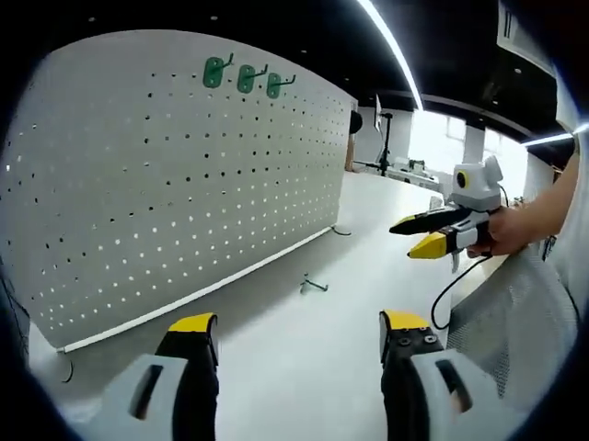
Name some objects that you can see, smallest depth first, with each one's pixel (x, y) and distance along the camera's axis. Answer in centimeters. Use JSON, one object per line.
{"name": "green metal hook", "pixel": [214, 66], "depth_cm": 16.4}
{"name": "black tripod stand", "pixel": [382, 165], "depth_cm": 206.8}

